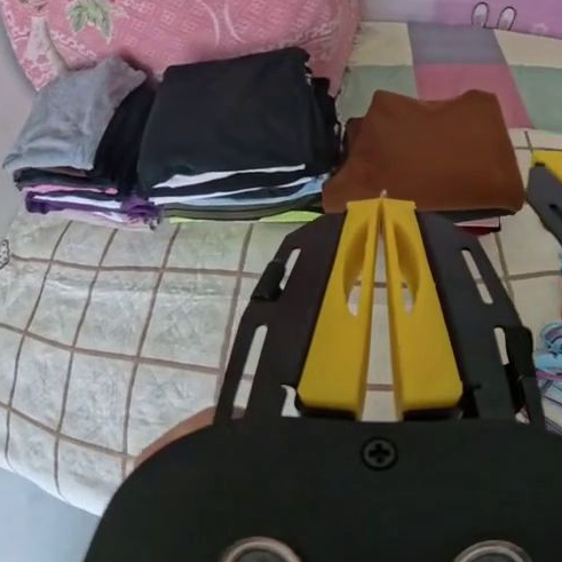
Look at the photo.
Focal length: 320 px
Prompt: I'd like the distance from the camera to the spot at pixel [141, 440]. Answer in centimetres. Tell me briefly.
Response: From the viewpoint of this photo, the spot at pixel [141, 440] is 67.1 centimetres away.

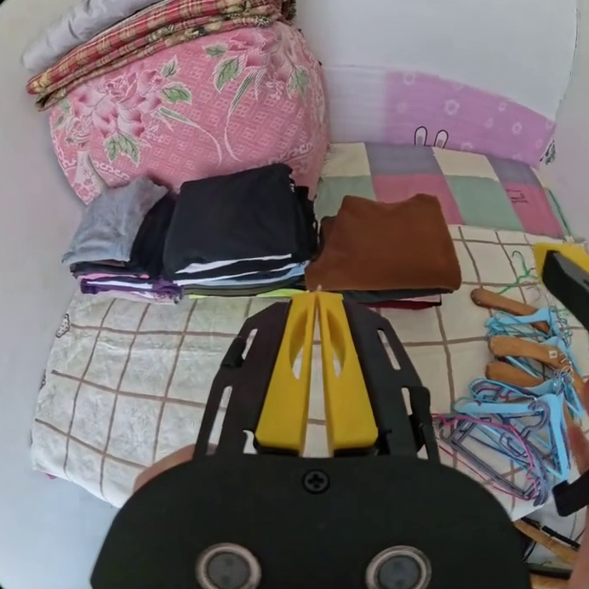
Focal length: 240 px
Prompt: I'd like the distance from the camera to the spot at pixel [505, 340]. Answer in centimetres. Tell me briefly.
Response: From the viewpoint of this photo, the spot at pixel [505, 340] is 53.9 centimetres away.

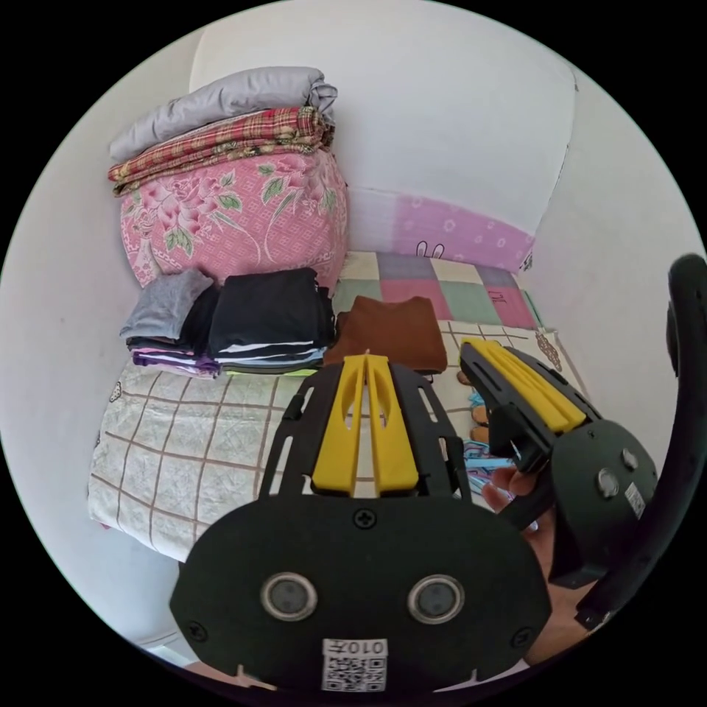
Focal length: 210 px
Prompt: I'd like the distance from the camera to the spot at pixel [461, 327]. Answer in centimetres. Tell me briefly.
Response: From the viewpoint of this photo, the spot at pixel [461, 327] is 105.7 centimetres away.

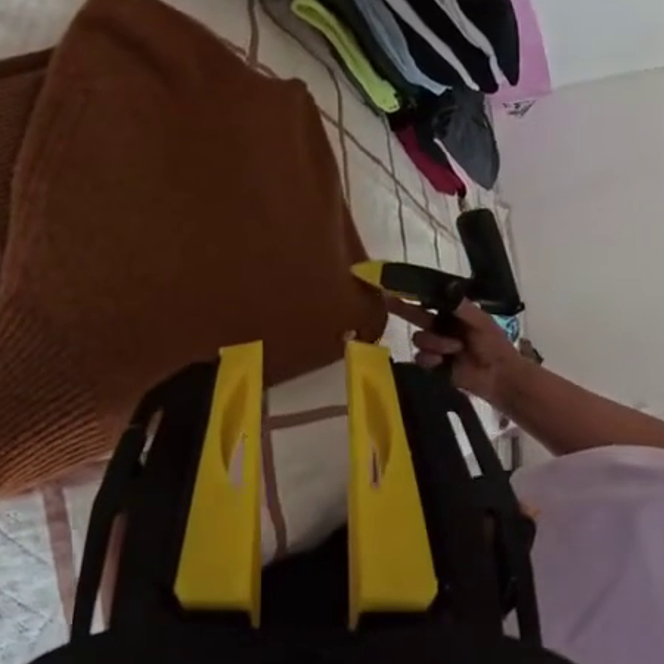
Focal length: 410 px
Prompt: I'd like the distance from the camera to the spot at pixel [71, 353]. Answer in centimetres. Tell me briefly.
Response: From the viewpoint of this photo, the spot at pixel [71, 353] is 22.5 centimetres away.

